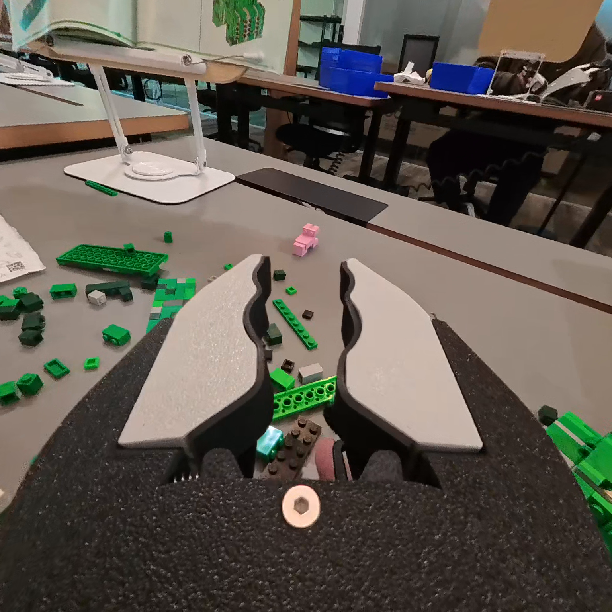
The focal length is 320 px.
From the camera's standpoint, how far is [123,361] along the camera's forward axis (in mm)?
80

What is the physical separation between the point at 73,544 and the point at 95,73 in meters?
0.60

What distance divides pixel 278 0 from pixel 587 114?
1329 millimetres

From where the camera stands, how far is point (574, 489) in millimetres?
58

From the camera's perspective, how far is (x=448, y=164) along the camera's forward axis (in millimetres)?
1815

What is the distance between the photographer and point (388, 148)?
11.442 ft

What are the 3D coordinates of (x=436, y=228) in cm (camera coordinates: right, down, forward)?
(19.4, -11.8, 47.0)

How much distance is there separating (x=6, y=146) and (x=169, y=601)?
69.5 cm

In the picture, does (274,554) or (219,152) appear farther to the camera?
(219,152)

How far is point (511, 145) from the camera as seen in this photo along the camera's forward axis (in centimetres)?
133.6

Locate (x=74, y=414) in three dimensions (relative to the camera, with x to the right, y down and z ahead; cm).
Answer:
(-4.8, 2.2, 6.8)

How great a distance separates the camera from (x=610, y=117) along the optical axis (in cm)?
107.8

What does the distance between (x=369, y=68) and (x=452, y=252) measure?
1814 millimetres

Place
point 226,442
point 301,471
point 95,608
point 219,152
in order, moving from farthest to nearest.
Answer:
point 219,152
point 301,471
point 226,442
point 95,608

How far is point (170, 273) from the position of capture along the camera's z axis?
1.023ft

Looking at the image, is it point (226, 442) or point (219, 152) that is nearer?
point (226, 442)

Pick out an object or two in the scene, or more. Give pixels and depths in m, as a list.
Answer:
- wide green studded plate (112, 257): 0.302 m
- green holed plate (305, 397): 0.216 m
- small pink brick animal (307, 239): 0.366 m
- long thin green plate (294, 323): 0.270 m
- dark brown plate (296, 444): 0.193 m
- grey brick (310, 372): 0.227 m

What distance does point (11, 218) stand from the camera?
35.6 cm
